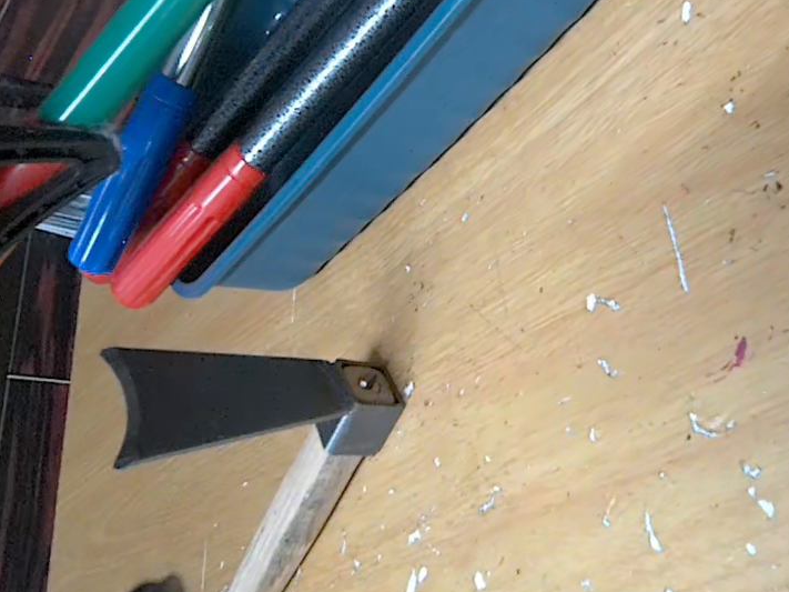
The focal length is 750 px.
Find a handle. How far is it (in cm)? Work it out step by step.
Pixel: (155, 260)
Edges: (118, 300), (247, 162)
Size in the image = √((247 - 118)² + (300 - 162)²) = 189 px
Real size ≈ 10.7 cm
Distance = focal length × real size / size in the image = 750 × 10.7 / 189 = 42.5 cm
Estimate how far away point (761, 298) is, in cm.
24.2
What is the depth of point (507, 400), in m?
0.315
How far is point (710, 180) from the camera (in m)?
0.266
